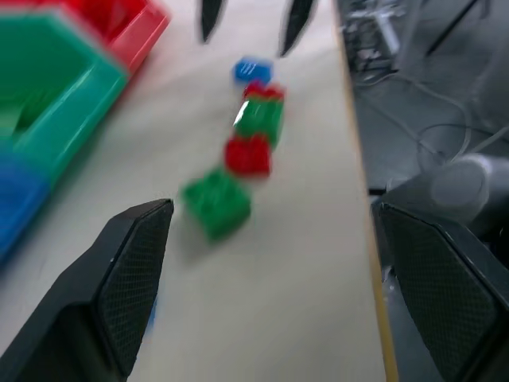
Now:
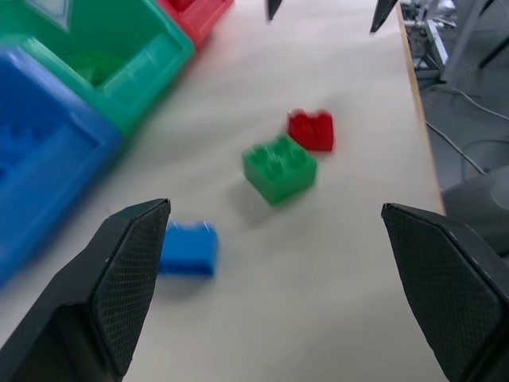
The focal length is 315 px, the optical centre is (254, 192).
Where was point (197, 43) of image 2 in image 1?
[132, 69]
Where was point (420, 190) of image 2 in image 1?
[350, 211]
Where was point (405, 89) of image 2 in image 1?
[338, 104]
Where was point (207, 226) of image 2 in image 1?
hidden
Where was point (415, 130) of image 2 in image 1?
[347, 148]
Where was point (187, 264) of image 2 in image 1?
hidden
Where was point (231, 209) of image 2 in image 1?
[170, 248]
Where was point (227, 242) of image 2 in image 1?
[167, 284]
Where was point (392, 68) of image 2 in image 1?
[327, 82]
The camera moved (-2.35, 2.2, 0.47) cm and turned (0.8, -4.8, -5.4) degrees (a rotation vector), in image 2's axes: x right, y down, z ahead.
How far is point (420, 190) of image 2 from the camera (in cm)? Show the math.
Same point in image 1: (350, 211)
Lens distortion: small
With the camera's turn undone = (350, 211) rotated by (-0.8, 4.8, 5.4) degrees = (377, 227)
Parallax in x = 377 − 420 = -43 px
Pixels from centre = 377 − 254 = 123 px
Depth = (focal length × move right − pixels from centre × move ahead) ÷ parallax = (315 × (-2.35) − 123 × 0.47) ÷ (-43) = (-740.25 − 57.81) ÷ (-43) = -798.06 ÷ (-43) = 18.6 cm
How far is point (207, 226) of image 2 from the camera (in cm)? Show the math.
Same point in image 1: hidden, so can't triangulate
Depth ≈ 16.1 cm
